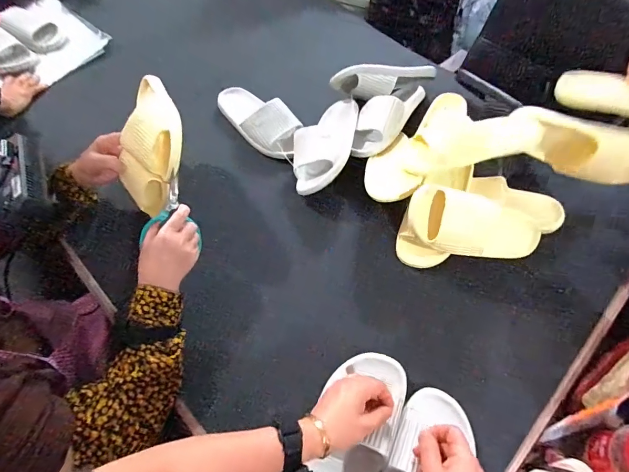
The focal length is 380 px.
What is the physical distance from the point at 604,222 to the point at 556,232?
103mm

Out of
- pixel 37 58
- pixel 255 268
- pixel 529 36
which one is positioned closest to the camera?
pixel 255 268

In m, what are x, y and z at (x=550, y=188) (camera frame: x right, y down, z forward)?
(0.503, -0.100, 0.802)

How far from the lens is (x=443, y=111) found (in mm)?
815

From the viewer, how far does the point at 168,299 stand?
22.07 inches

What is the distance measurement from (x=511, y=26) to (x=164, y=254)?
1175mm

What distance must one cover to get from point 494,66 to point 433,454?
3.851 feet

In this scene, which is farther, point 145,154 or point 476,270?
point 476,270

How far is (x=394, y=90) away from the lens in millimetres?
859

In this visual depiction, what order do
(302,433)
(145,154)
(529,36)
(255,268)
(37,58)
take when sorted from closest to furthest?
(302,433)
(145,154)
(255,268)
(37,58)
(529,36)

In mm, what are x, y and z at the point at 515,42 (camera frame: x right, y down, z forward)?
(606, -583, 1133)

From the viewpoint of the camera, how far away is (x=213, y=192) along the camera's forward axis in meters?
0.770

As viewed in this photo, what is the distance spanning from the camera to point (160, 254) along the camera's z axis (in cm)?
57.4

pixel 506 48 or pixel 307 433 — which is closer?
pixel 307 433

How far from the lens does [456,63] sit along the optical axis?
124.3 cm

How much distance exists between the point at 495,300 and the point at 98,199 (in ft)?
2.646

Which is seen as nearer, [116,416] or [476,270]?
[116,416]

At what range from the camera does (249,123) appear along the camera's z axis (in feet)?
2.685

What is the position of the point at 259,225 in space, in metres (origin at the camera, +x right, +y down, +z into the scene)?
(-0.108, -0.021, 0.742)

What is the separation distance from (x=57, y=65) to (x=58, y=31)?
0.133 metres

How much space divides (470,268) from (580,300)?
19.2cm

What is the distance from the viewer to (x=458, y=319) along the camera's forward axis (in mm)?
689

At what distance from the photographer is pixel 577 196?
77.1 cm
